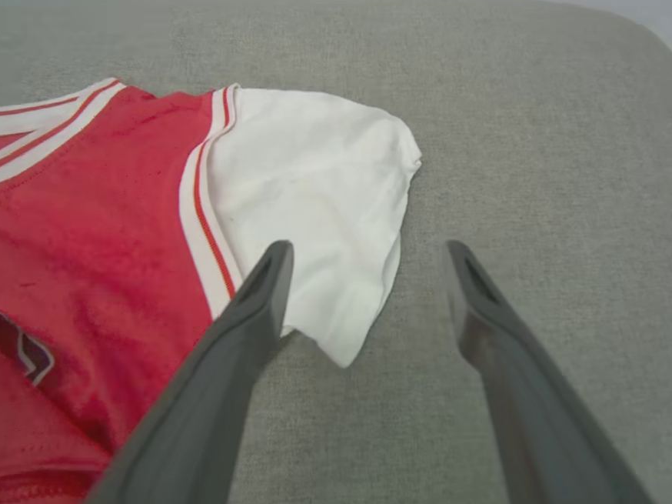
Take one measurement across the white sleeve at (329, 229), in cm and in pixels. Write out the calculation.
True size ≈ 9.5 cm
Opposite edges: (212, 204), (399, 244)
Size in pixels = √((399 - 212)² + (244 - 204)²) = 191 px
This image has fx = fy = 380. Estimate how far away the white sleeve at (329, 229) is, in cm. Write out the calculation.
Distance from the camera = focal length · true size / size in pixels = 380 · 9.5 / 191 = 18.9 cm
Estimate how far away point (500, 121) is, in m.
0.238
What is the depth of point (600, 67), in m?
0.274
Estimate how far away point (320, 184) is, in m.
0.188
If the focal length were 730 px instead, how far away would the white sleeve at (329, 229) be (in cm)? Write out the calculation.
Distance from the camera = focal length · true size / size in pixels = 730 · 9.5 / 191 = 36.3 cm
